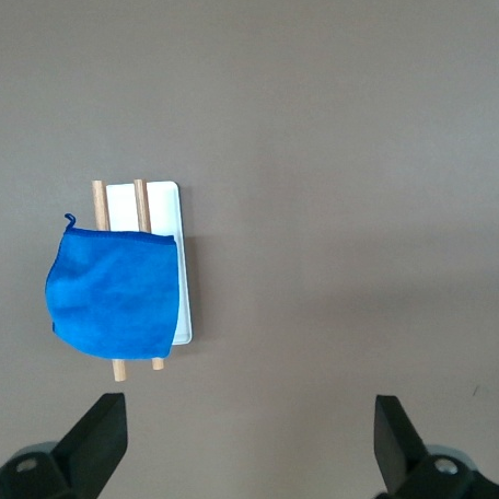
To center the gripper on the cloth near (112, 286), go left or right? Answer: Left
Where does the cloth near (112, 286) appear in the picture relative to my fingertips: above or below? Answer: Above
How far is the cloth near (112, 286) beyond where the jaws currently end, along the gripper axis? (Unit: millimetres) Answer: 317mm
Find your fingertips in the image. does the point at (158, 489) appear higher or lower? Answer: Lower
